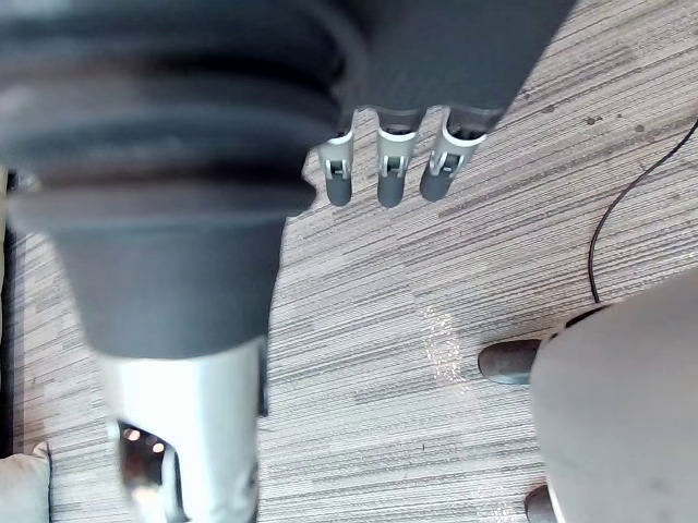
Along the viewing direction, how far away is the spot at 584,279 in inches? About 18.1 inches from the camera.
What margin of depth does the spot at 504,454 have over the spot at 147,408 in inches? Something like 16.7 inches.
If I'm looking through this camera, how far away is the spot at 396,476 in inches? Looks like 20.8 inches.
Need depth of the spot at 664,250 from the camera. In inches, please. It's 16.6 inches away.
Is the spot at 634,501 farther from the camera than the spot at 510,298, or is it the other way around? The spot at 510,298, it's more distant.
Give the 3D distance separating the spot at 504,454 and the spot at 664,250. In inches, please. Approximately 14.0 inches.
How far are the spot at 396,476 and the spot at 584,279 from each other in inches? 16.3 inches or so.
